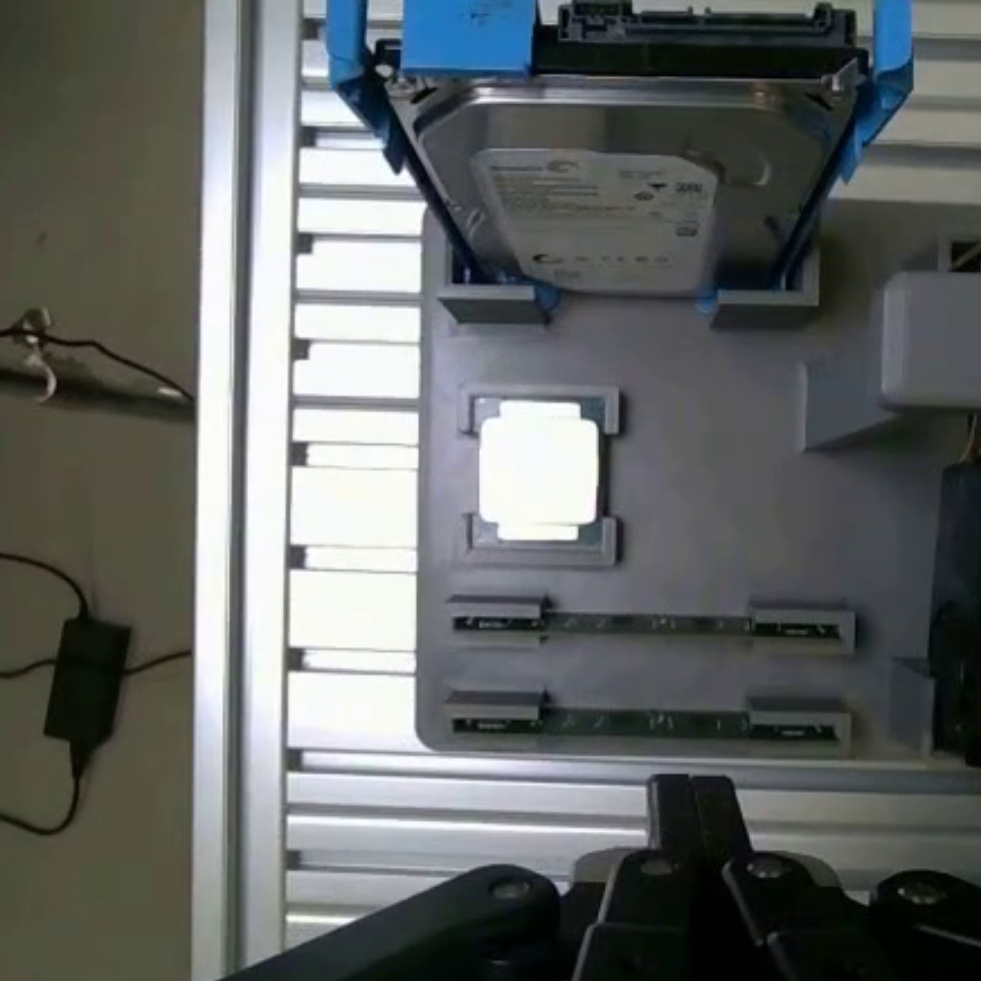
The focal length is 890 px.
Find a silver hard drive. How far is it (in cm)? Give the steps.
Location: (606, 203)
Edge pixels: (438, 188), (814, 182)
Span in the image = sqrt((814 - 438)^2 + (188 - 182)^2) = 376 px
True span ≈ 9.7 cm
Distance = focal length * true span / span in the image = 890 * 9.7 / 376 = 23.0 cm
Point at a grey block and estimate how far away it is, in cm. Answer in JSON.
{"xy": [946, 336], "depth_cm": 19.1}
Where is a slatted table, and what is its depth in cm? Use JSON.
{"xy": [352, 833], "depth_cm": 34.3}
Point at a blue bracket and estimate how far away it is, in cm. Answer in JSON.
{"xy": [444, 34], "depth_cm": 17.5}
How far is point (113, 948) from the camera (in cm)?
120.6
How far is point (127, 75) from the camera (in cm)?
115.7
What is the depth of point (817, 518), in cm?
32.9
